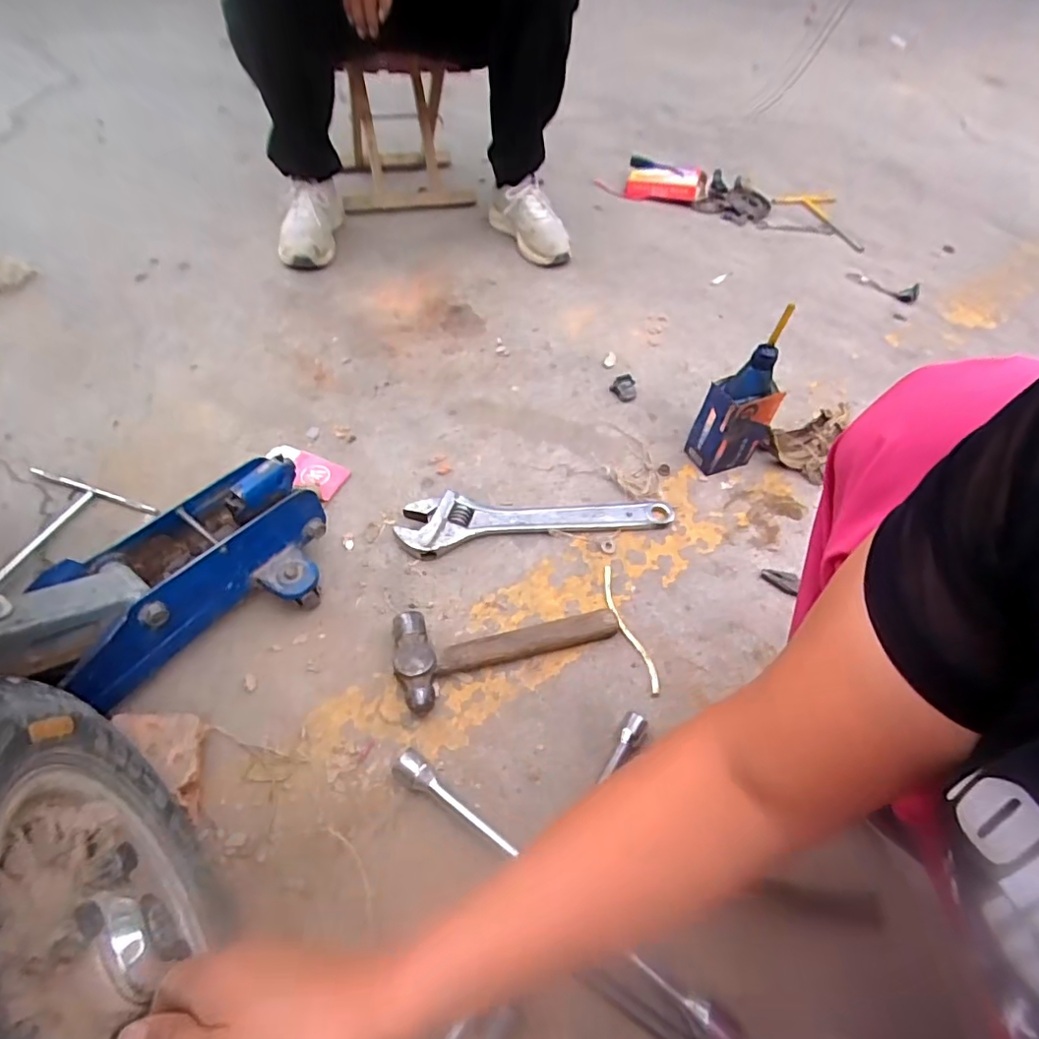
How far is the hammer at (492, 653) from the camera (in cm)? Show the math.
Edge pixels: (404, 700), (612, 614)
Physical size across the view ≈ 25.2 cm
Size in pixels = √((612 - 404)² + (700 - 614)²) = 225 px
Focal length ≈ 560 px
Depth = focal length × physical size / size in pixels = 560 × 25.2 / 225 = 62.7 cm
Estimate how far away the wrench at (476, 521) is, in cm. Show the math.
Edge pixels: (394, 535), (665, 502)
Physical size across the view ≈ 35.9 cm
Size in pixels = √((665 - 394)² + (535 - 502)²) = 273 px
Depth = focal length × physical size / size in pixels = 560 × 35.9 / 273 = 73.6 cm
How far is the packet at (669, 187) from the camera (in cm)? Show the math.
Edge pixels: (625, 184), (705, 187)
Physical size across the view ≈ 20.3 cm
Size in pixels = √((705 - 625)² + (187 - 184)²) = 80 px
Depth = focal length × physical size / size in pixels = 560 × 20.3 / 80 = 142.1 cm
